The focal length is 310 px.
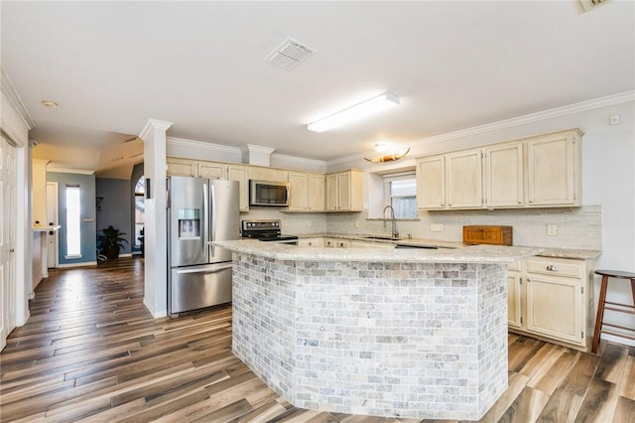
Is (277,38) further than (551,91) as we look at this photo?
No

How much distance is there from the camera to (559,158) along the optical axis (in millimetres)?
3209

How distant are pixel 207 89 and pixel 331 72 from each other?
1183mm

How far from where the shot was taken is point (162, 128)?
3.81 meters

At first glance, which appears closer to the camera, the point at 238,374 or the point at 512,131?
the point at 238,374

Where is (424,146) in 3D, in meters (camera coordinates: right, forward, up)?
(1.63, 4.71, 0.99)

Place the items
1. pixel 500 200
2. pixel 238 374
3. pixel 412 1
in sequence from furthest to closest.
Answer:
1. pixel 500 200
2. pixel 238 374
3. pixel 412 1

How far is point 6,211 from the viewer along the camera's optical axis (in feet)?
10.2

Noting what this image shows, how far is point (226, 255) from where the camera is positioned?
432cm

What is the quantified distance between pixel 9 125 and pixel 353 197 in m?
4.45

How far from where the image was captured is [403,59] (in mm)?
2318

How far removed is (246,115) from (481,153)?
113 inches

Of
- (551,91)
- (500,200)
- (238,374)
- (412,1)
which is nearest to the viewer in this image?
(412,1)

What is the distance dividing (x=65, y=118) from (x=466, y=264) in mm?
4417

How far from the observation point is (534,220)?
11.8ft

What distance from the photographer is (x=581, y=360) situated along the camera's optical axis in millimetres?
2705

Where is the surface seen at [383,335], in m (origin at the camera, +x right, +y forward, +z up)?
(0.42, 1.98, -0.79)

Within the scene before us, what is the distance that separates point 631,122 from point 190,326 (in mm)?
5063

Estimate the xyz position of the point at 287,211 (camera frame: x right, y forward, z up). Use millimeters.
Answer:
(-554, 5645, 9)

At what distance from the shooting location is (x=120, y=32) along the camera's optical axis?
6.41 ft

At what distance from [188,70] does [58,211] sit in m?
7.49

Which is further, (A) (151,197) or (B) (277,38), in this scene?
(A) (151,197)

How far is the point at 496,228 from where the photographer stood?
368 cm
